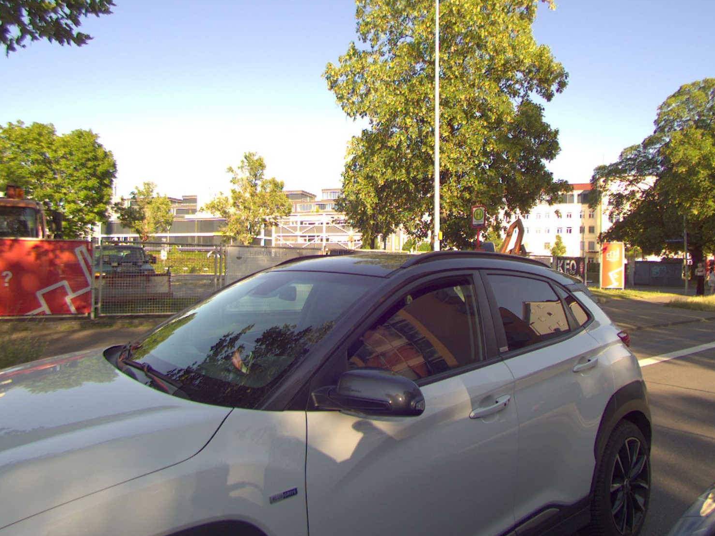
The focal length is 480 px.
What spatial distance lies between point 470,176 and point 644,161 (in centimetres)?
3008

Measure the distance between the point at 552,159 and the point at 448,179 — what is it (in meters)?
3.85

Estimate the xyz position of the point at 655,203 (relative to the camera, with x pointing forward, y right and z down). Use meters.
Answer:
(38.43, 22.76, -4.79)

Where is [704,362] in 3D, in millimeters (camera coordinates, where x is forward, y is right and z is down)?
(8194, 5581, 1466)

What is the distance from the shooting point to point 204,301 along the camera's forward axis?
2546mm

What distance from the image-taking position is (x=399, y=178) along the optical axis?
54.1 feet

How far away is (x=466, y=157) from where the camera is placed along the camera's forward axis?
15581 millimetres

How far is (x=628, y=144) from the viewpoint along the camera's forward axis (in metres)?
40.9

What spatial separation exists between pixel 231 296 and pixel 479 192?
13.8 metres

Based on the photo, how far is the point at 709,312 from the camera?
1728 cm

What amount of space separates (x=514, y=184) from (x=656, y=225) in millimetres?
24280

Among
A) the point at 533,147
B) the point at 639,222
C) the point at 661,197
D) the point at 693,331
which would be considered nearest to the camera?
the point at 693,331

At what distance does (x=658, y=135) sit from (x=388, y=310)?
4324 centimetres

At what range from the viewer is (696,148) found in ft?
68.9

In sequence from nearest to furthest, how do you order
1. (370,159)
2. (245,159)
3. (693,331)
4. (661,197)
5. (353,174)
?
(693,331) < (370,159) < (353,174) < (245,159) < (661,197)

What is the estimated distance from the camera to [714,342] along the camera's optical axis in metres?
10.6

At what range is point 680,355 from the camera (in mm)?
8840

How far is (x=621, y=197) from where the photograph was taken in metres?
40.4

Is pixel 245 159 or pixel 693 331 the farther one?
pixel 245 159

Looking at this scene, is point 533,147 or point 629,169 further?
point 629,169

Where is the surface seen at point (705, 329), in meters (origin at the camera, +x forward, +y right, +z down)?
(12.88, 8.82, 1.50)

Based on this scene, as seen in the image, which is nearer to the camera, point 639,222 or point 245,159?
point 245,159

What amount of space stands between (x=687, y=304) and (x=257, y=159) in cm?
2403
